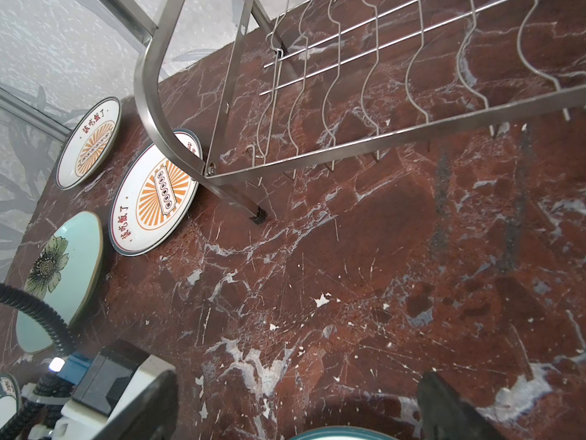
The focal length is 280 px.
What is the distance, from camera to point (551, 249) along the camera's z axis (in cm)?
17.3

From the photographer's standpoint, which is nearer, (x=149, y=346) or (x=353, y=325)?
(x=353, y=325)

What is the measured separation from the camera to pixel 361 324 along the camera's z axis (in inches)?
8.30

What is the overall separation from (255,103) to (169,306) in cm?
26.0

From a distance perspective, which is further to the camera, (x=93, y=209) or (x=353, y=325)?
(x=93, y=209)

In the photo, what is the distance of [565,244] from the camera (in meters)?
0.171

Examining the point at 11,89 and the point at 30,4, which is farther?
the point at 11,89

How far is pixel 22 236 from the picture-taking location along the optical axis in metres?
0.663

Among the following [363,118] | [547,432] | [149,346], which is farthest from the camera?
[149,346]

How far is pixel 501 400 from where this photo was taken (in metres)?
0.159

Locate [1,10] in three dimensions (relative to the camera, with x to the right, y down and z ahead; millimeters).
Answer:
(-507, -339, 494)

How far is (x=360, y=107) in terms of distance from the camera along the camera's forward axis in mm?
287

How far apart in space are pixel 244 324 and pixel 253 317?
11mm

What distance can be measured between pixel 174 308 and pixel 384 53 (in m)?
0.345

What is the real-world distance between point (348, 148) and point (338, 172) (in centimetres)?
9.9

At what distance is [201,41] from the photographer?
0.515 meters

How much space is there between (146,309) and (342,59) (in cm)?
35.9

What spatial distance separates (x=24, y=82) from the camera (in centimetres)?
62.5

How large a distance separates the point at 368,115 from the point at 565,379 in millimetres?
232

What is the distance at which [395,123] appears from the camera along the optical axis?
26.1 cm

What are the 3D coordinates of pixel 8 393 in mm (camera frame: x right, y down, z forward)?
(-400, 228, 390)

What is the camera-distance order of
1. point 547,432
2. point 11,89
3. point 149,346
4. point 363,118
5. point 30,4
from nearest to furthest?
1. point 547,432
2. point 363,118
3. point 149,346
4. point 30,4
5. point 11,89

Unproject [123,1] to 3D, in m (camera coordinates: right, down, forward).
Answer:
(-0.113, -0.136, 0.189)
